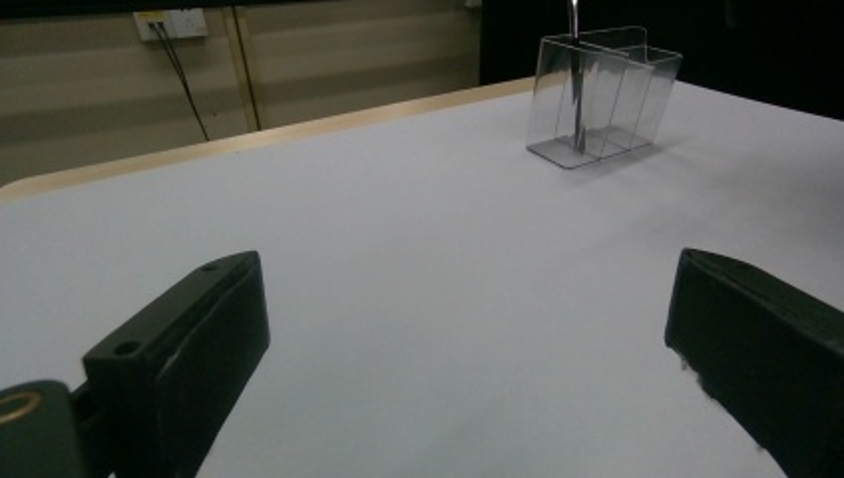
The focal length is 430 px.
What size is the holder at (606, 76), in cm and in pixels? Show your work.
True size ≈ 12.9 cm
Opposite edges: (595, 161), (614, 29)
Size in the image = √((614 − 595)² + (161 − 29)²) = 133 px
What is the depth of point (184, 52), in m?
1.249
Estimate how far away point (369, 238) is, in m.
0.297
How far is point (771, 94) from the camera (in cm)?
78.0
